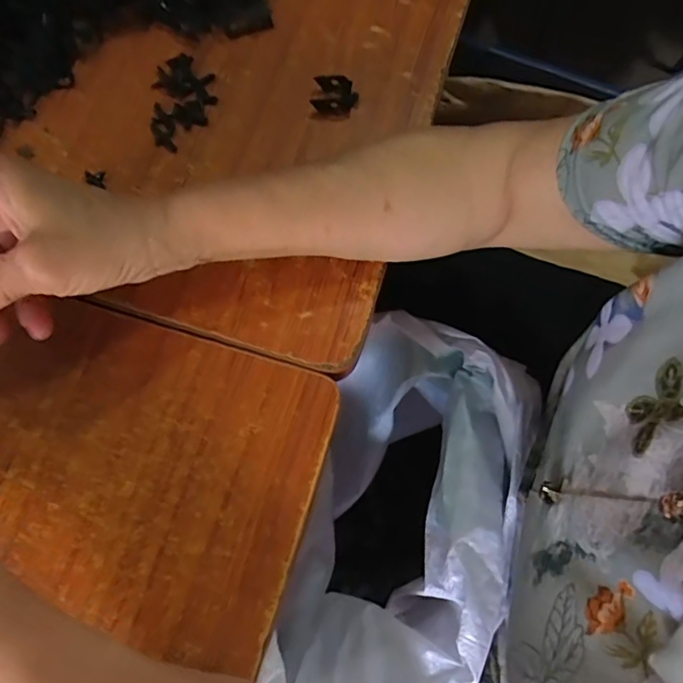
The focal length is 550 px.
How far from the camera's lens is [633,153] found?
10.15 inches

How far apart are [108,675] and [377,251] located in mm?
261

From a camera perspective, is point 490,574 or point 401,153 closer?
point 401,153

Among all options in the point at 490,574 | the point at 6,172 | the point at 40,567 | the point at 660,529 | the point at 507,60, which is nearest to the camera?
the point at 660,529

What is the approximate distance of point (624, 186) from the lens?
0.266 meters

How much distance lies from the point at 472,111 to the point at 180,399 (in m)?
0.745

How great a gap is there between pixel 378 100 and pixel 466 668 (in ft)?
1.345

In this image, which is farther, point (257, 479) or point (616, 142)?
point (257, 479)

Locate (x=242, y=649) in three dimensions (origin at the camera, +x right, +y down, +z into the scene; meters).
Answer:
(-0.054, 0.166, 0.295)

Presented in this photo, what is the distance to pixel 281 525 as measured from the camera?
31.8cm

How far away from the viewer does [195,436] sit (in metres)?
0.330

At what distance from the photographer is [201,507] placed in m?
0.319

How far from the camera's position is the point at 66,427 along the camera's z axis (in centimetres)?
33.0

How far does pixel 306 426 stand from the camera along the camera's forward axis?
13.15 inches

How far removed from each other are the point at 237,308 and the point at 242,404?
6.2 cm

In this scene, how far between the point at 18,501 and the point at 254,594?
14.7 centimetres

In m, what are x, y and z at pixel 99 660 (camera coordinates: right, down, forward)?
(-0.108, 0.142, 0.244)

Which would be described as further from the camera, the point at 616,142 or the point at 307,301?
the point at 307,301

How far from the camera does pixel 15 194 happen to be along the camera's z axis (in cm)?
25.9

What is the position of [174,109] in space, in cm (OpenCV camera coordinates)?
(-12.3, -17.0, 40.2)

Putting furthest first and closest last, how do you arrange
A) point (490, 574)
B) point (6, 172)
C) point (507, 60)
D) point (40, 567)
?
point (507, 60) > point (490, 574) > point (40, 567) > point (6, 172)

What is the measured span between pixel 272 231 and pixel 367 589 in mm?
517

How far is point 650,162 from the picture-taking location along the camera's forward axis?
250 mm
